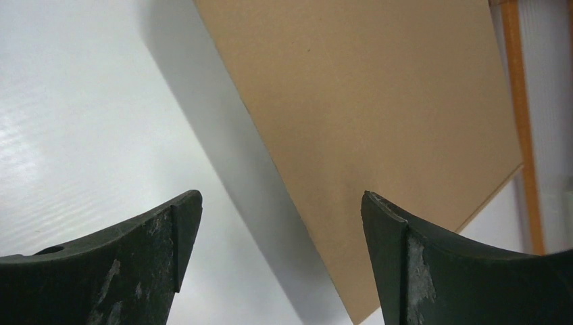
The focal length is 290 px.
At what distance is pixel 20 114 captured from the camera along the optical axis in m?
0.154

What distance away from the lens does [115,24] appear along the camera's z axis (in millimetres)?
171

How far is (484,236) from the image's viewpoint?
1.281 ft

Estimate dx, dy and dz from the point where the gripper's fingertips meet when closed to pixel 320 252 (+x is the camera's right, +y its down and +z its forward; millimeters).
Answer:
(24, 39, 36)

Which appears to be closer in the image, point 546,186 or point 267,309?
point 267,309

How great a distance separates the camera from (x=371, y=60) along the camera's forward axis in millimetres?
190

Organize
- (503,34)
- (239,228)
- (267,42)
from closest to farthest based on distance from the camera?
(267,42) → (239,228) → (503,34)

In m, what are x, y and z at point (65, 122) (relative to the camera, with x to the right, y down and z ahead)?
(-0.128, -0.022, 0.164)

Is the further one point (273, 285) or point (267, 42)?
point (273, 285)

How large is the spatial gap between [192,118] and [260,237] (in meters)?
0.103

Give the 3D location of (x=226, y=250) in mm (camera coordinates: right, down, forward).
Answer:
(-49, 66, 216)

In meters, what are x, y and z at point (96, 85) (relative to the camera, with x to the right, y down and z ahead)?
(-0.114, -0.044, 0.169)

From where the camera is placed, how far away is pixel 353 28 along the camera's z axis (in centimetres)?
18.1

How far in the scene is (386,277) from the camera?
11.0cm

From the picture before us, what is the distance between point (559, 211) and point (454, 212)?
1.193ft

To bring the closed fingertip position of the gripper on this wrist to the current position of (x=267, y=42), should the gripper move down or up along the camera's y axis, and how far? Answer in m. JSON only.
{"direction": "up", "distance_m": 0.081}

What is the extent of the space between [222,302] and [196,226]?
0.105 meters

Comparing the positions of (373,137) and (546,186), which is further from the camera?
(546,186)

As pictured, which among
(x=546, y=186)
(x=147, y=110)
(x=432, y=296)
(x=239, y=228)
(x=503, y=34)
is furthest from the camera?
(x=546, y=186)

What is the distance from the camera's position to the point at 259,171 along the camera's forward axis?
0.735 feet

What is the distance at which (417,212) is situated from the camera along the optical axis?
8.85 inches

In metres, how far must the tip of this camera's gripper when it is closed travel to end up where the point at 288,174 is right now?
0.022

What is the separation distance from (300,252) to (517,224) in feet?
1.207

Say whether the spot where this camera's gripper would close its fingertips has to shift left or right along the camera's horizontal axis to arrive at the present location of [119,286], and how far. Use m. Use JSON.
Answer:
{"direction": "left", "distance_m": 0.041}

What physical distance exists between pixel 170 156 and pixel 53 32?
9.0 cm

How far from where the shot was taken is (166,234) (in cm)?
10.9

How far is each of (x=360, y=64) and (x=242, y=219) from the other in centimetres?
13.6
